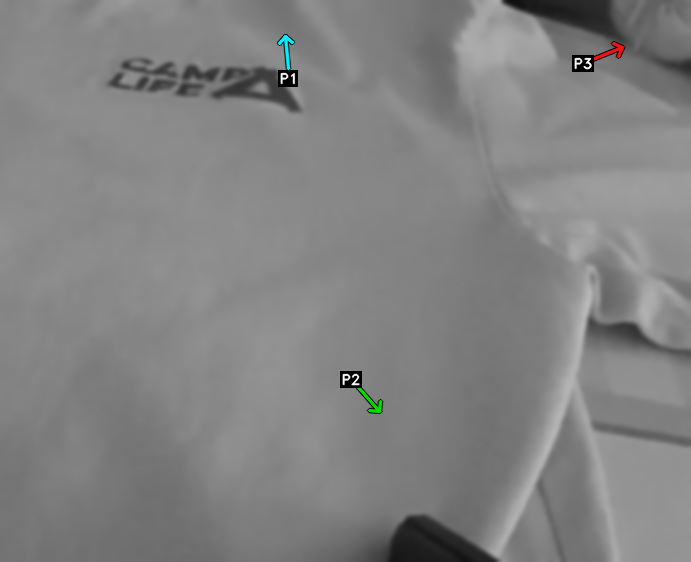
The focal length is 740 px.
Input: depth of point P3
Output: About 17.1 inches
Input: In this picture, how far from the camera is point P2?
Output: About 7.0 inches
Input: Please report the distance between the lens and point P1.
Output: About 13.1 inches
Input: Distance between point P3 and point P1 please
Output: About 9.0 inches
